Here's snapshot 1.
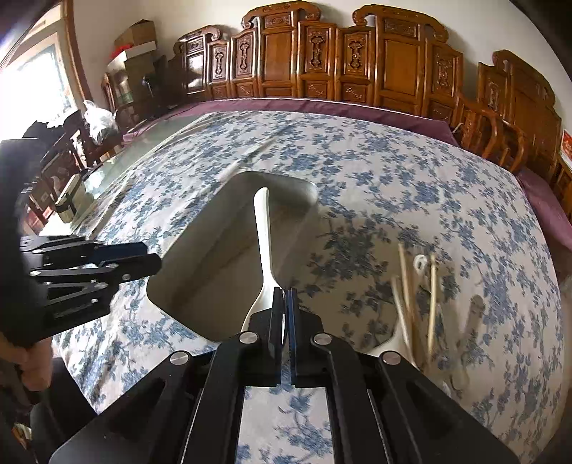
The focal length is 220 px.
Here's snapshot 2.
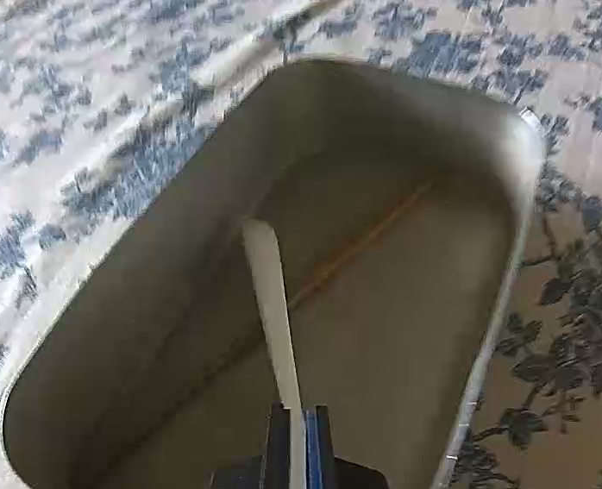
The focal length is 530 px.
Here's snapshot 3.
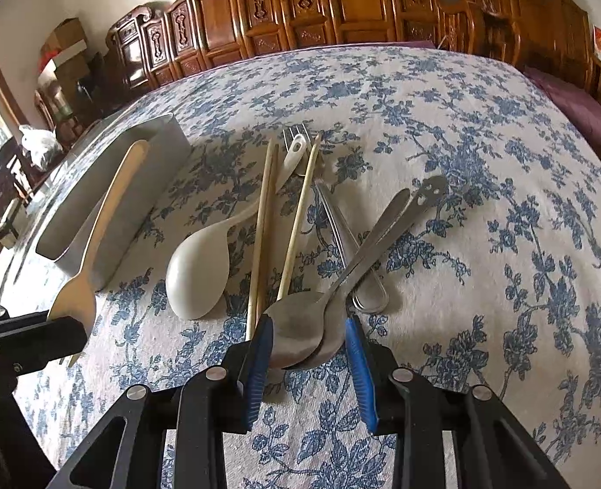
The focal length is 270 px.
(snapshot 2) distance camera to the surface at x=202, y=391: 19.0 cm
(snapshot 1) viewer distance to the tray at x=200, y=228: 25.1 cm
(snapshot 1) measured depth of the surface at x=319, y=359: 7.3 cm
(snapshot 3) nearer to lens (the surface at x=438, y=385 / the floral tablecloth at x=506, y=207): the surface at x=438, y=385
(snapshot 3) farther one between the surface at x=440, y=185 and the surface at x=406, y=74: the surface at x=406, y=74
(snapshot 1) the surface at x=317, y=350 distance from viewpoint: 7.5 cm
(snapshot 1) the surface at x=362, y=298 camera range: 21.7 cm
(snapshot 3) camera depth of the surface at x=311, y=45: 97.7 cm
